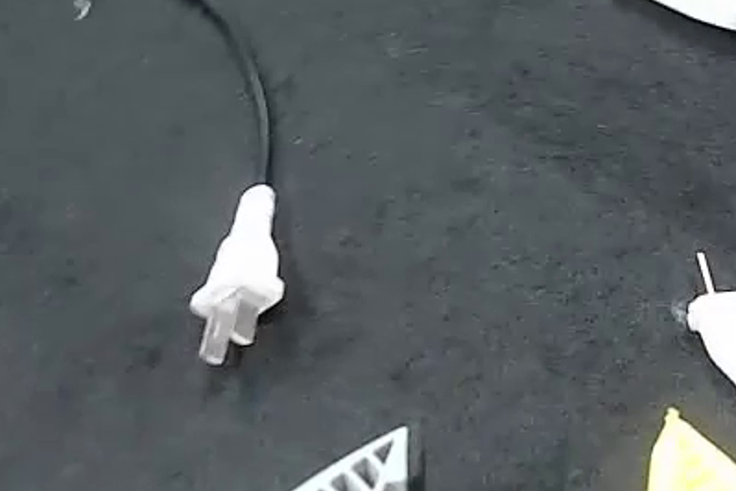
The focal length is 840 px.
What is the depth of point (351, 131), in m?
0.248
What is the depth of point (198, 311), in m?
0.213
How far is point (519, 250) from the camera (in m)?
0.230
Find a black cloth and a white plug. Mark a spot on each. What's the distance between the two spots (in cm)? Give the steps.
Black cloth: at (519, 146), depth ≈ 24.6 cm
White plug: at (244, 285), depth ≈ 21.1 cm
Difference in the image plane ≈ 8.3 cm
Depth difference = 24.6 - 21.1 = 3.5 cm
Total distance = sqrt(difference in the image plane^2 + depth difference^2) = sqrt(8.3^2 + 3.5^2) = 9.0 cm
